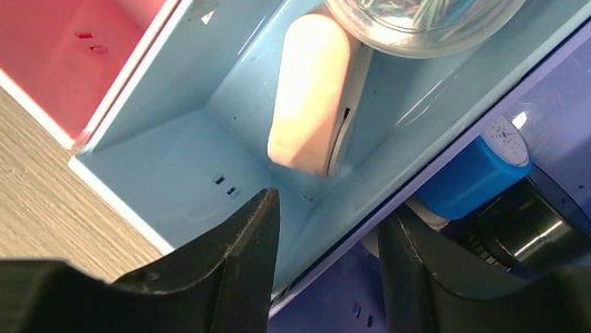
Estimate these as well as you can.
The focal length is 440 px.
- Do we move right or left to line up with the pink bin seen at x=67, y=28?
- Left.
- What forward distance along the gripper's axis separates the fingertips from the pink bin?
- 52 mm.
